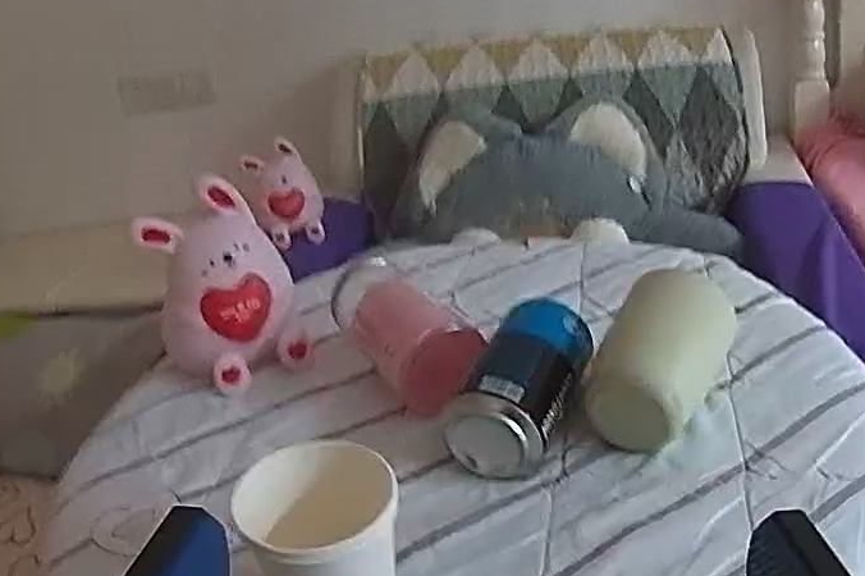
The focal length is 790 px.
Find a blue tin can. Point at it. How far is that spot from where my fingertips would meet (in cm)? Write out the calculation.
Where the fingertips would meet: pixel (490, 532), depth ≈ 12.9 cm
Blue tin can: pixel (502, 421), depth ≈ 43.7 cm
Ahead = object depth − fingertip depth = 43.7 − 12.9 = 30.8 cm
Right of the fingertips ≈ 0.9 cm
Down from the fingertips ≈ 2.3 cm
Distance = √(ahead² + right² + down²) = √(30.8² + 0.9² + 2.3²) = 30.9 cm
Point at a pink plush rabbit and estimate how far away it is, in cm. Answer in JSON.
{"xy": [225, 318], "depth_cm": 58.2}
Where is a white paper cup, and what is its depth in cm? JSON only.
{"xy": [317, 508], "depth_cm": 33.6}
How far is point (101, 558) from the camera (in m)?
0.426
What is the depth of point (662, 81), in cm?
126.9
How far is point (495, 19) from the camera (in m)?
1.437
